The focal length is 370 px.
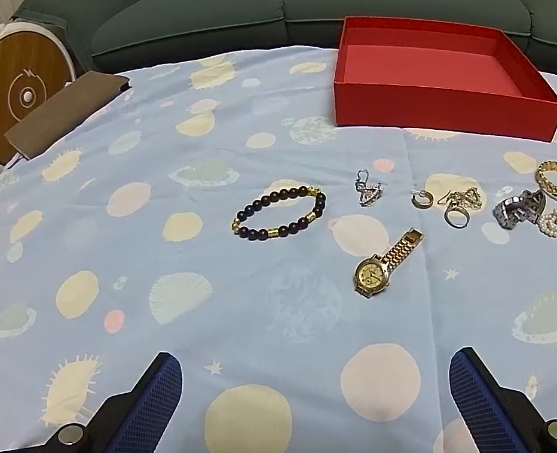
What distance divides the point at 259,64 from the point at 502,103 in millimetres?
337

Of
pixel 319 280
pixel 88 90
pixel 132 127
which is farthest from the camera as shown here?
pixel 88 90

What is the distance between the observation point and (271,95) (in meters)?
0.432

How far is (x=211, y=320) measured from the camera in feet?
0.783

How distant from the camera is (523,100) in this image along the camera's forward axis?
0.288 metres

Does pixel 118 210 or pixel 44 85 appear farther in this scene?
pixel 44 85

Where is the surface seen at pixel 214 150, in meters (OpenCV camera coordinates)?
(-0.066, -0.078, 0.371)

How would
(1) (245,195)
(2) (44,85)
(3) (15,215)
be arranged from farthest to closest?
(2) (44,85) → (3) (15,215) → (1) (245,195)

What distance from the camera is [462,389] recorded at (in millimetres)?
93

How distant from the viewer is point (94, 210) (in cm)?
34.2

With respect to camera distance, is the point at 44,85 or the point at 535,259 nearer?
the point at 535,259

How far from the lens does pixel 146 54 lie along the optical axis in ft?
3.528

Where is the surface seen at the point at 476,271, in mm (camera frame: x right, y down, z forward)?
(136, 29, 229)

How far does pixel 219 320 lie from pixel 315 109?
0.852 ft

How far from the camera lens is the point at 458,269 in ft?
0.764

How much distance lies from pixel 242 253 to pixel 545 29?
106.2cm

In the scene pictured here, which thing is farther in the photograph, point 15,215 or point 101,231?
point 15,215

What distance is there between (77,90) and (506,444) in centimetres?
70.0

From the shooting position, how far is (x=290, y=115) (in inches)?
15.55

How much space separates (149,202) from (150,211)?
0.042 ft

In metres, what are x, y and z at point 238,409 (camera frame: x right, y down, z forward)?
(-0.025, 0.105, 0.195)

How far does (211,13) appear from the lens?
0.971m

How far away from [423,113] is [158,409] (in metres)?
0.338
